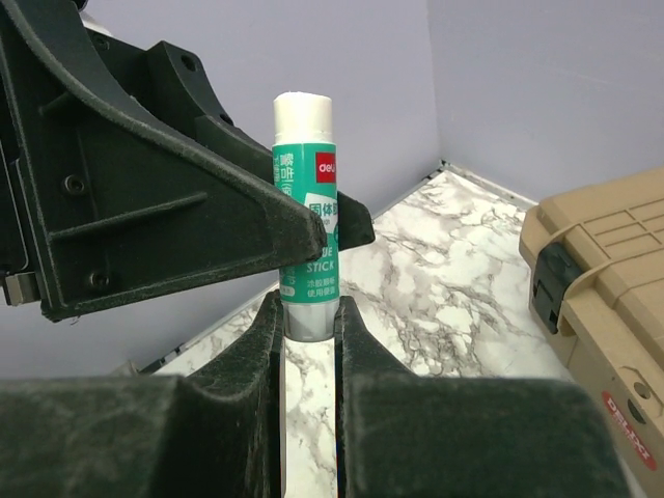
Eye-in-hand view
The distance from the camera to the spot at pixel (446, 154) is 880 millimetres.
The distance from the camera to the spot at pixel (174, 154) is 110 millimetres.
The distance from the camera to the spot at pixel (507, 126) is 696 millimetres.
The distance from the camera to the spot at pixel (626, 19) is 465 millimetres.
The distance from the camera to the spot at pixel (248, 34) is 551 millimetres.
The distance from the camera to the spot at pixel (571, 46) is 532 millimetres.
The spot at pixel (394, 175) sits 854 millimetres from the camera.
